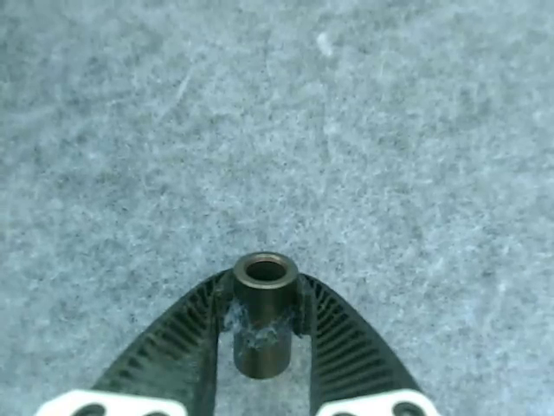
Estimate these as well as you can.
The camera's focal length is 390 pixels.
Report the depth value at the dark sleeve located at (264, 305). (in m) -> 0.108
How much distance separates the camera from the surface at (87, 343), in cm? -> 15.0
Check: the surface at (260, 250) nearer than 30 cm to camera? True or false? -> true
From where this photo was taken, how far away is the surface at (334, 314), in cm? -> 10.6
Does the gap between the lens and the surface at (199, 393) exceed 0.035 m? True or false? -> true
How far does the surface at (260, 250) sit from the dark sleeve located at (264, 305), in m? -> 0.037
